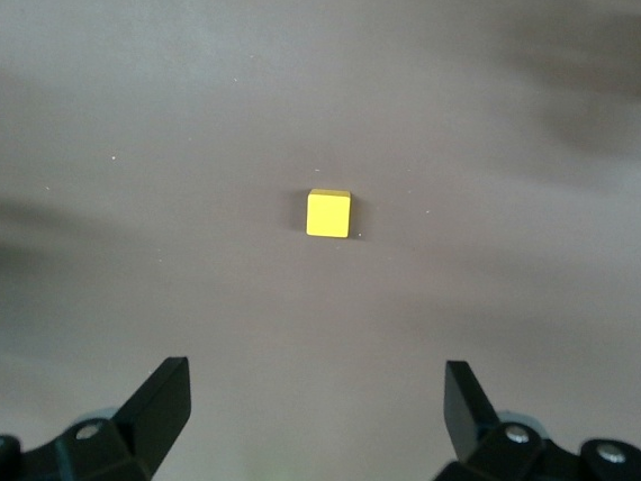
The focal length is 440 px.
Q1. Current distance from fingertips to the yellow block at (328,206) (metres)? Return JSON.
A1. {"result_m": 0.359}

